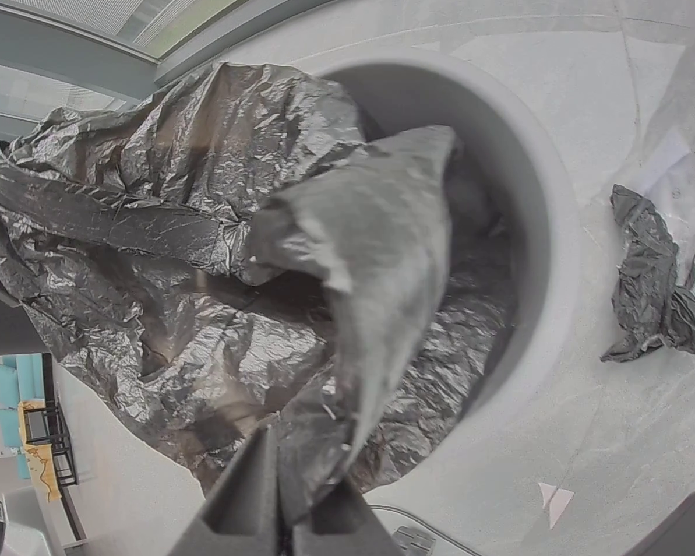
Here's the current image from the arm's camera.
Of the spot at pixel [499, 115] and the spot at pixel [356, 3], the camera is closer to the spot at pixel [499, 115].
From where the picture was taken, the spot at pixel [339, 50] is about 43.3 cm away.
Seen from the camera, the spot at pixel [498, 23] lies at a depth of 30.5 cm.
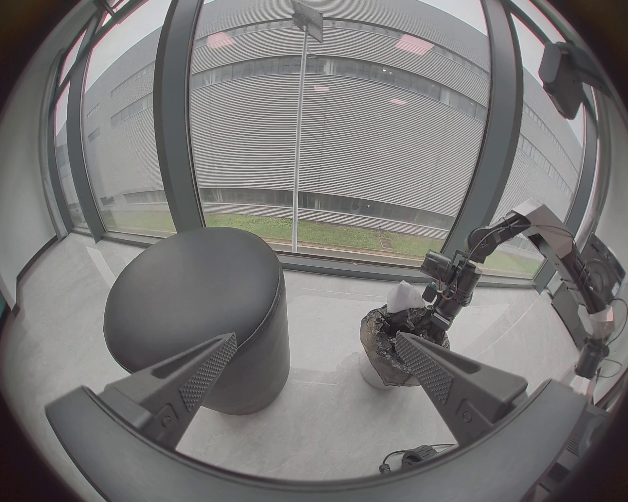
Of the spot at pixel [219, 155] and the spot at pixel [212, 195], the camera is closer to the spot at pixel [219, 155].
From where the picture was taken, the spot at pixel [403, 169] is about 65.8 cm away.
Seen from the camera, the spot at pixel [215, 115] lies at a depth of 57.2 cm.
